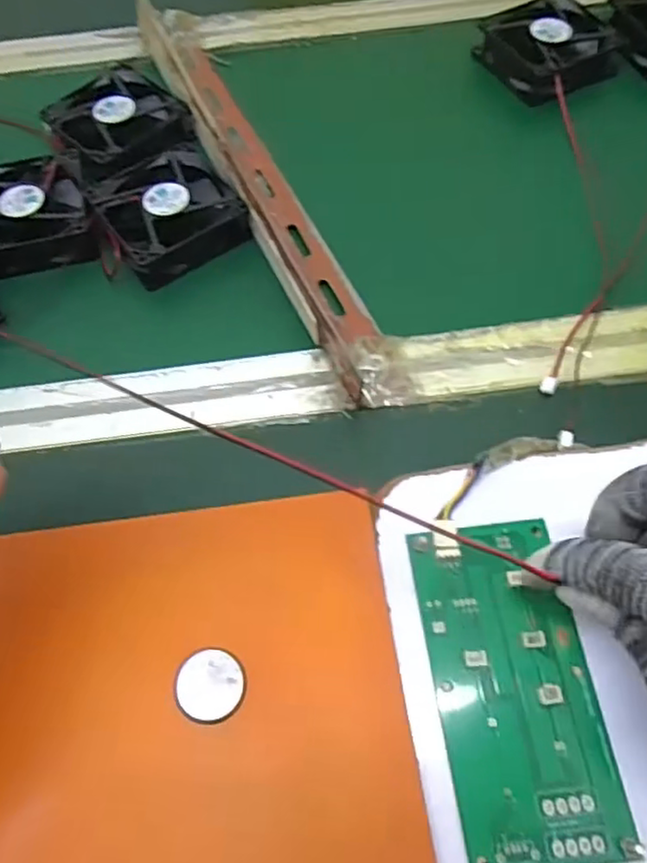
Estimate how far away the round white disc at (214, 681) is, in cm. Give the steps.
Endpoints: (210, 648), (210, 724)
Actual size: about 3.2 cm
Size in the image = 724 - 648 = 76 px
Focal length: about 660 px
Distance from the camera = focal length * actual size / size in the image = 660 * 3.2 / 76 = 27.8 cm
